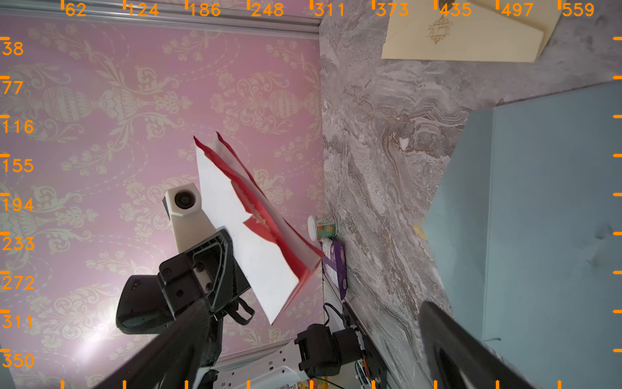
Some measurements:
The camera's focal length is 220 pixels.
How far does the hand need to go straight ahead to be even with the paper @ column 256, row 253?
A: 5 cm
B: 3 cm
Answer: A
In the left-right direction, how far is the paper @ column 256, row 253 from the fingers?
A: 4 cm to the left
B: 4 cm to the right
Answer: A
